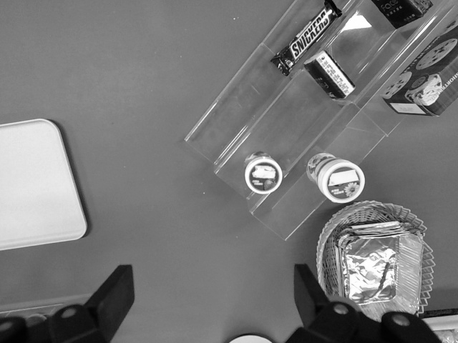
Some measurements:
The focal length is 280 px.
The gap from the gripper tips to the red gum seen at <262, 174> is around 26.1 cm.
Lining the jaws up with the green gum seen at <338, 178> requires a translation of 14.1 cm right and 2.1 cm up.
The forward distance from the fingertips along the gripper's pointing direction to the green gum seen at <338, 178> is 19.5 cm.
